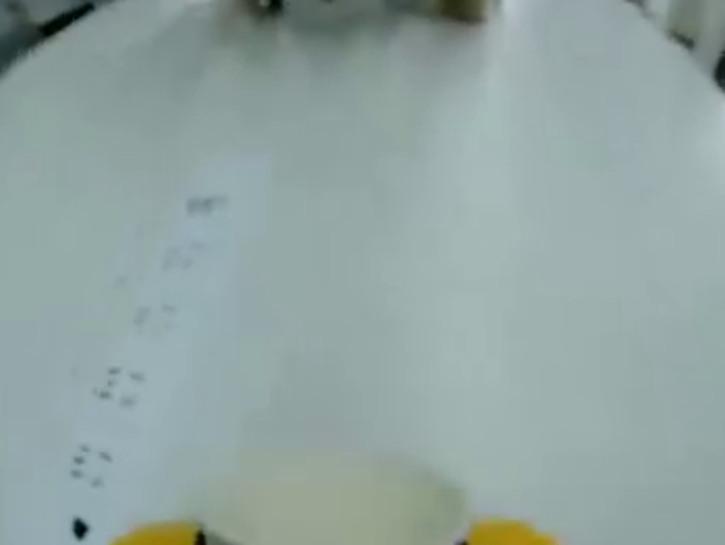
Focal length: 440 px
- distance camera to the white table at pixel (543, 278): 23.5 cm
- distance camera to the spot at pixel (69, 494): 15.3 cm
- distance camera to the spot at pixel (442, 423): 18.3 cm
- distance camera to the spot at pixel (465, 170): 29.2 cm
